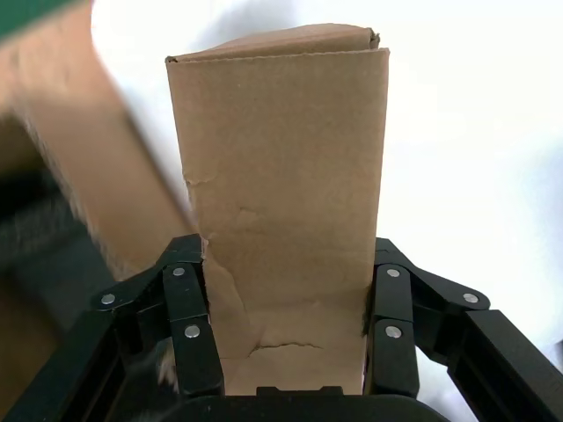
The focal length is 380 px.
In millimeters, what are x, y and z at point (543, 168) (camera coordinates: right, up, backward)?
(311, 51, -484)

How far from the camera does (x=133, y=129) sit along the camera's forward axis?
0.392 m

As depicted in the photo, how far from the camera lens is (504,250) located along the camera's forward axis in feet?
1.663

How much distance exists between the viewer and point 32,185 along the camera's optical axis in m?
0.388

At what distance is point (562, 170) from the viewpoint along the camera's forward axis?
48.9cm

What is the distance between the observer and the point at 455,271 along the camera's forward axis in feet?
1.653

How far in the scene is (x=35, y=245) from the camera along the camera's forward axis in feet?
1.171

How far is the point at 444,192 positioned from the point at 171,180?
32.0 centimetres

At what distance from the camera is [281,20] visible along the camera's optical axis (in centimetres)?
38.9

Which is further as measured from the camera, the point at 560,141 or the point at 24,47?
the point at 560,141

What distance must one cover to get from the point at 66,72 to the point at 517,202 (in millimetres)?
534

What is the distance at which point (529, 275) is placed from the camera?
52.4cm

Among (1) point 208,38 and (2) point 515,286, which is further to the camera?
(2) point 515,286

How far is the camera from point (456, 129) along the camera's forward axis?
0.452 metres

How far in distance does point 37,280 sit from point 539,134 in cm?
61.1

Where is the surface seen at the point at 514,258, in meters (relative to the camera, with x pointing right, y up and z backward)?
(0.295, -0.060, -0.512)

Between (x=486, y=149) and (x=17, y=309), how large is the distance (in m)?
0.580

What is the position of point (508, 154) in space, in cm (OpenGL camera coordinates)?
(26.3, 6.6, -47.1)

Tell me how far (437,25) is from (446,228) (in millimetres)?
230

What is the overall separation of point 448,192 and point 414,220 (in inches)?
1.99
